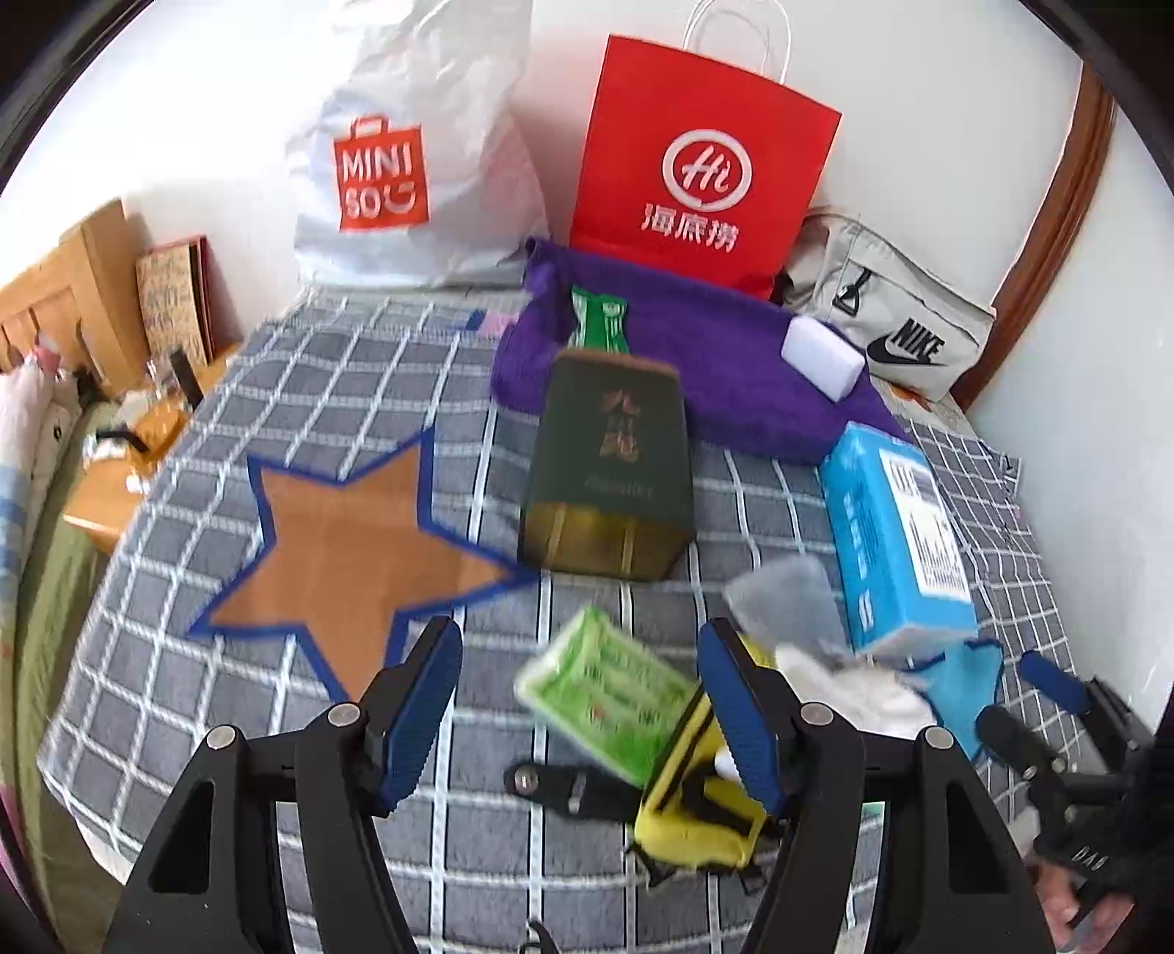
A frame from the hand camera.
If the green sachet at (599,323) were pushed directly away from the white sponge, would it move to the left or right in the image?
left
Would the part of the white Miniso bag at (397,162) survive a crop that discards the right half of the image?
yes
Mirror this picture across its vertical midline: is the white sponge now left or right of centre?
left
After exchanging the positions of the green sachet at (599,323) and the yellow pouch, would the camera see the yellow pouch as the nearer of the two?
no
